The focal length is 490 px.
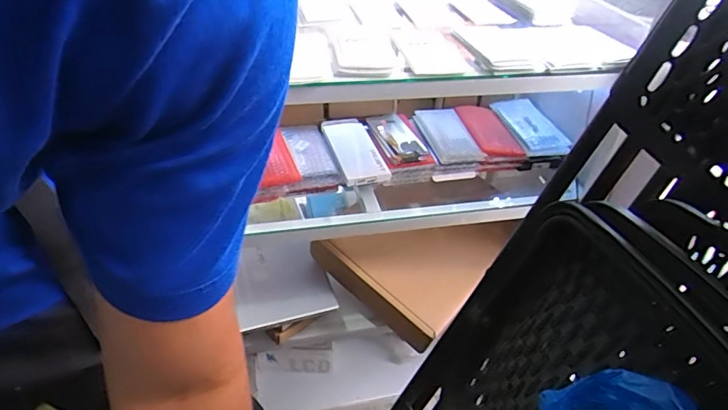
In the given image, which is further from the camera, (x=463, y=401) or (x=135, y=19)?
(x=463, y=401)

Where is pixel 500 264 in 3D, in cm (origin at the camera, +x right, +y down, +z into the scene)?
(17.9, 7.8, 63.9)

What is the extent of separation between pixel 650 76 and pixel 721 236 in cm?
17.7

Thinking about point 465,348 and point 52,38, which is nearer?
point 52,38

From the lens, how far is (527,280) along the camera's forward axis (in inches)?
23.56

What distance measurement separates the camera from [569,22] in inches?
33.45

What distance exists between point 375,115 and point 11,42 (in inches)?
33.51

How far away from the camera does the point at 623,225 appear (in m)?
0.485

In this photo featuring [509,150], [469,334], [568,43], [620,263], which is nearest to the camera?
[620,263]

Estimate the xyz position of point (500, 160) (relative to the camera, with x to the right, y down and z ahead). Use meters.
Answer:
(0.248, -0.081, 0.886)

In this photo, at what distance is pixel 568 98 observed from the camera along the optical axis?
90.6 cm

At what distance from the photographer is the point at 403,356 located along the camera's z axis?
1.135 meters

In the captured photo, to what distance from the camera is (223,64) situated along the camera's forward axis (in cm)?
17.8

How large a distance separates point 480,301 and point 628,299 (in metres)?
0.231

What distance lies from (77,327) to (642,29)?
2.768 feet

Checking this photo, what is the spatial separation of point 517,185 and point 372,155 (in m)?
0.395

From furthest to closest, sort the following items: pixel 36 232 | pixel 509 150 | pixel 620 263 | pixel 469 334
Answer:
pixel 509 150 → pixel 469 334 → pixel 620 263 → pixel 36 232

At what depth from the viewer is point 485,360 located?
2.173ft

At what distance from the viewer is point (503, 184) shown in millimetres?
1156

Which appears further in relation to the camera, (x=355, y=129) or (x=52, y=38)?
(x=355, y=129)

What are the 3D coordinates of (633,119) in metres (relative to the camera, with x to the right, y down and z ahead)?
(0.266, -0.084, 0.480)

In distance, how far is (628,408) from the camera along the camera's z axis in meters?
0.394

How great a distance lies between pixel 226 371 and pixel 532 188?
0.856 metres
